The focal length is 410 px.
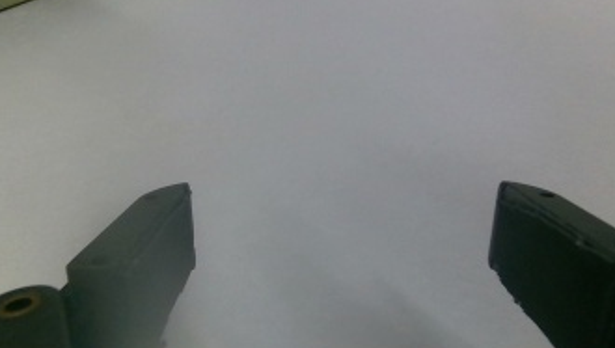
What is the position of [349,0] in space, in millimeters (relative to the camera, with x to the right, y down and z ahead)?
(29, -120, 281)

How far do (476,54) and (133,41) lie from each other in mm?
216

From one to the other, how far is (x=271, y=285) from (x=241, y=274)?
0.041 ft

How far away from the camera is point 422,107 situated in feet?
0.663

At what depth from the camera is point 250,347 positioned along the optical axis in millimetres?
132

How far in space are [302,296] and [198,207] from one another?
0.200 feet

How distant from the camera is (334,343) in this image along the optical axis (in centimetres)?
13.1

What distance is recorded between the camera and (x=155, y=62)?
0.250m

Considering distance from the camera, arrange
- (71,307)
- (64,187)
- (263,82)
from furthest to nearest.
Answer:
(263,82), (64,187), (71,307)

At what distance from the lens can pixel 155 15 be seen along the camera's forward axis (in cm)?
29.1

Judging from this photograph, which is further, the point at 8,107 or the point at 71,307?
the point at 8,107

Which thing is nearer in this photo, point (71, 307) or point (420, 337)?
point (71, 307)

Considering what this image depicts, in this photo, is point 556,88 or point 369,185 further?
point 556,88

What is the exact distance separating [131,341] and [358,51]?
0.209 meters

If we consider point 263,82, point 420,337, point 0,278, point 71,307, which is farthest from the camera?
point 263,82

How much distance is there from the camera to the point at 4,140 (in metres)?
0.213

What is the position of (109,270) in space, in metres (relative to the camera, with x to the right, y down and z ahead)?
(-0.031, 0.015, 0.063)

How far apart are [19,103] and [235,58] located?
0.128 meters

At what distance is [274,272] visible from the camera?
149 mm

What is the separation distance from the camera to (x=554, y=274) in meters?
0.076

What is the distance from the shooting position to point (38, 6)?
319mm

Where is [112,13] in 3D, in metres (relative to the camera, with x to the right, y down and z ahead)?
(-0.145, -0.119, 0.300)

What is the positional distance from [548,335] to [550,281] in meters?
0.011
